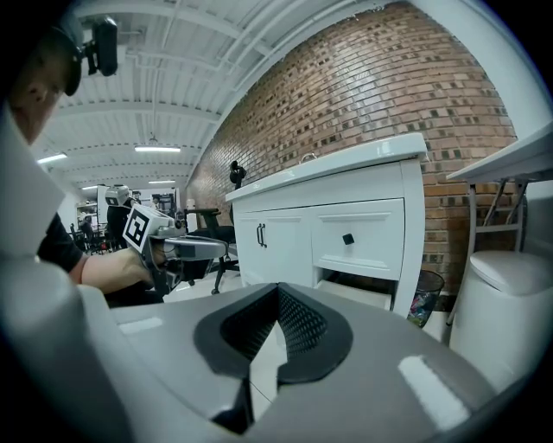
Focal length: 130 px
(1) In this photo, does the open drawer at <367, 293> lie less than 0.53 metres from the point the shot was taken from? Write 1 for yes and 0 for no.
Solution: 1
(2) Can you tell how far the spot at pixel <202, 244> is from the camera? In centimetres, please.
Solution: Depth: 19.0 centimetres.
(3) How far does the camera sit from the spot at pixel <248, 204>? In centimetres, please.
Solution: 74.9 centimetres or so.
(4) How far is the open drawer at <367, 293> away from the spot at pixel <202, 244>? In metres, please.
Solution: roughly 0.487 metres
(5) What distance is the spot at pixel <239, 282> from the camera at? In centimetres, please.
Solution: The camera is 113.2 centimetres from the spot at pixel <239, 282>.
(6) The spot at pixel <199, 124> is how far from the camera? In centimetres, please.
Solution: Roughly 237.0 centimetres from the viewpoint.
